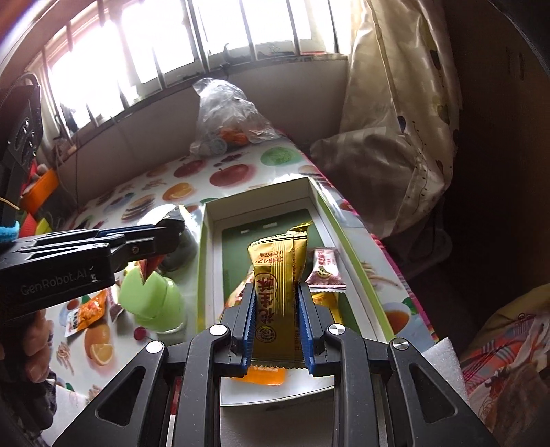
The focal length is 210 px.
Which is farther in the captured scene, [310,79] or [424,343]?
[310,79]

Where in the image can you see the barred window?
[193, 45]

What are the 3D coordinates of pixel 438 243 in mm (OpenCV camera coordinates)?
(519, 30, 519)

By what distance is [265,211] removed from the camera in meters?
0.291

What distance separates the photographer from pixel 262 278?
113 millimetres

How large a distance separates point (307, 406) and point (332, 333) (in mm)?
104

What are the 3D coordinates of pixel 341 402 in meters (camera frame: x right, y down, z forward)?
(0.019, 0.048, 0.044)

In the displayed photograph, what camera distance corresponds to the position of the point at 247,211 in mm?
295

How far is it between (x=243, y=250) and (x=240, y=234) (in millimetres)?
27

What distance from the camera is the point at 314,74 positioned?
0.510 m

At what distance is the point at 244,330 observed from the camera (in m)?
0.079

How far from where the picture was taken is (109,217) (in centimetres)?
40.6

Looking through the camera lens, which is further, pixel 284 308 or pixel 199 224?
pixel 199 224

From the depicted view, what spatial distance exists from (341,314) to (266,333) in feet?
0.322

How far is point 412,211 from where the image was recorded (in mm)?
445

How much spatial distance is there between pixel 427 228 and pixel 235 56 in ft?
2.581

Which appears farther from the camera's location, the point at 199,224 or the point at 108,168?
the point at 108,168

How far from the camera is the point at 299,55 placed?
0.469m
